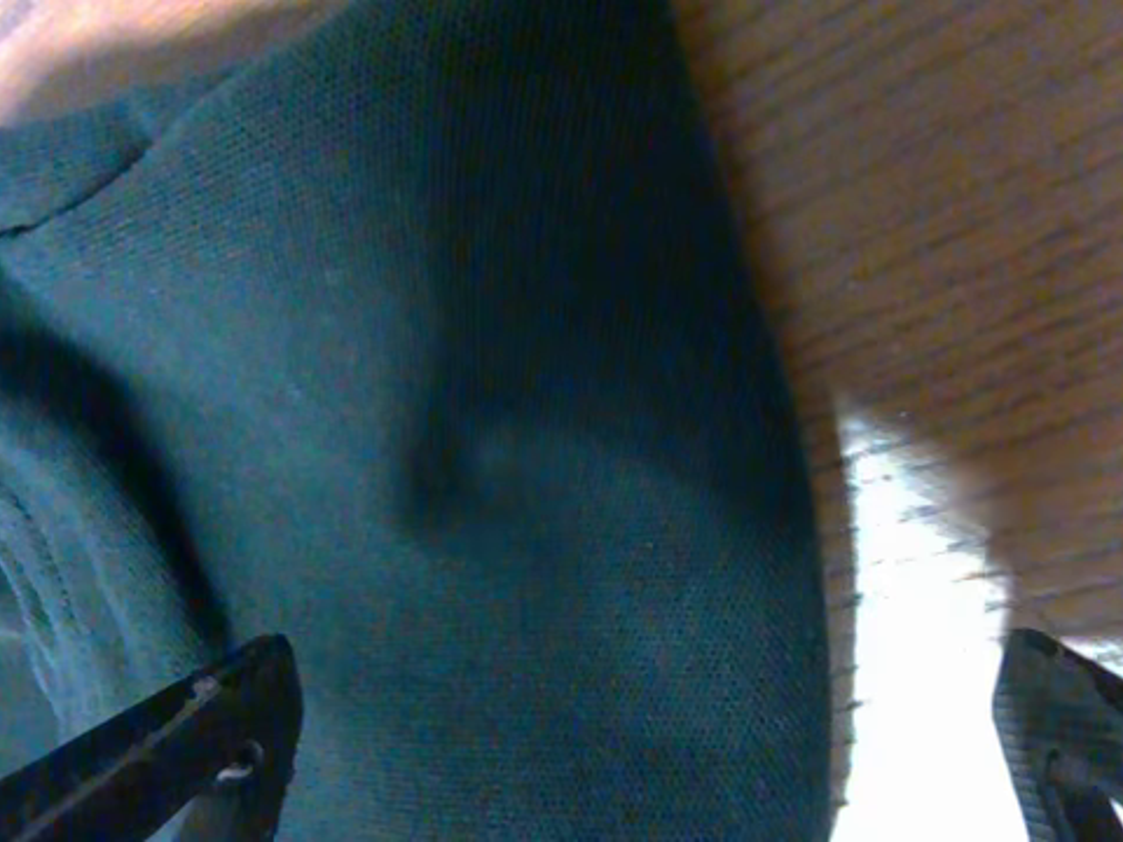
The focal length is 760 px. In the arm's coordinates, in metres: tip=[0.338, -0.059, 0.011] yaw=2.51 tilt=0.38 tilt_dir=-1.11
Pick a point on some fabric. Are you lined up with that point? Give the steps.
Fabric: pixel (345, 396)
Spot straight below the gripper: (677, 632)
Gap right in the picture ~ -0.054 m
Gap up in the picture ~ 0.031 m
Picture right, in the arm's axes = (cos(yaw), sin(yaw)) = (cos(2.51), sin(2.51)) = (-0.807, 0.590)
Picture up, in the arm's axes = (-sin(yaw), cos(yaw)) = (-0.590, -0.807)
Move = gap right * picture right + gap up * picture up = -0.054 * (-0.807, 0.590) + 0.031 * (-0.590, -0.807) = (0.025, -0.057) m
New position = tip + move = (0.338, -0.059) + (0.025, -0.057) = (0.363, -0.116) m
Distance to move = sqrt(0.025**2 + (-0.057)**2) = 0.062 m
Lined up (within 0.02 m)? 0.062 >= 0.02, so no
